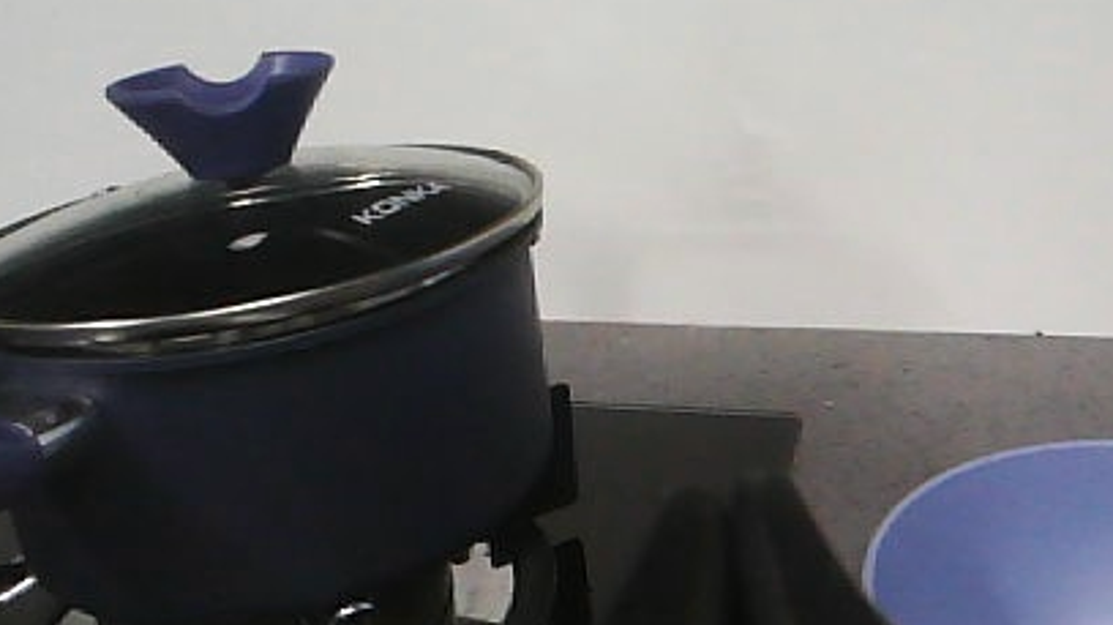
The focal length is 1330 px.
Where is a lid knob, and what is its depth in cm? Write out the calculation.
Position in the image: (227, 132)
Opposite edges: (220, 83), (233, 181)
Apparent size = sqrt((233 - 220)^2 + (181 - 83)^2) = 99 px
Actual size: about 2.9 cm
Distance = focal length * actual size / apparent size = 1330 * 2.9 / 99 = 39.0 cm
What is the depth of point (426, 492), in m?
0.368
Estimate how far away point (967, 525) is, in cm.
40.2
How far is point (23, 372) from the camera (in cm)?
33.3
